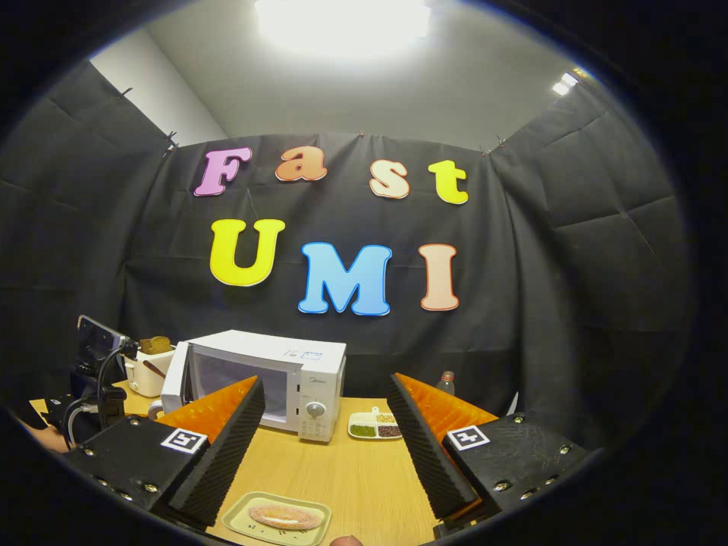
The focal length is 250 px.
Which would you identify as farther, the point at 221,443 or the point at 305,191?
the point at 305,191

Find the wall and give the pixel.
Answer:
(558, 250)

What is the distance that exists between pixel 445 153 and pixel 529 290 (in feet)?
2.769

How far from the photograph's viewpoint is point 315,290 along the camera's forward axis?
0.880 metres

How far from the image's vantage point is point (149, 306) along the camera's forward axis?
76.7 cm

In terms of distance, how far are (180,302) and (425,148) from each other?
1.440m

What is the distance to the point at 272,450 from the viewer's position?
36.9cm

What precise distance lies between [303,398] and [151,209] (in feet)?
4.173

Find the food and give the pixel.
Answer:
[286, 517]

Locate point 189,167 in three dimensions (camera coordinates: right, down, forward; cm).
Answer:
(-90.9, -67.3, 93.1)

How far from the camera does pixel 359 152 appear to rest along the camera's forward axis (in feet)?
3.388

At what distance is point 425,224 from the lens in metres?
0.971

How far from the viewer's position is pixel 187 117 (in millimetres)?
1326

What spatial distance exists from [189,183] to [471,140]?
2.406 metres

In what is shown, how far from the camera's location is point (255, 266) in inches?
34.37

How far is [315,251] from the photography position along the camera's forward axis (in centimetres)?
90.8

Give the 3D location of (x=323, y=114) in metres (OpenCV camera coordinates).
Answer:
(-0.312, -1.757, 1.862)

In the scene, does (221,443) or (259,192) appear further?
(259,192)

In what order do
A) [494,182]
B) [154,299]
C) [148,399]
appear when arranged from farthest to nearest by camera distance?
[494,182] > [154,299] > [148,399]
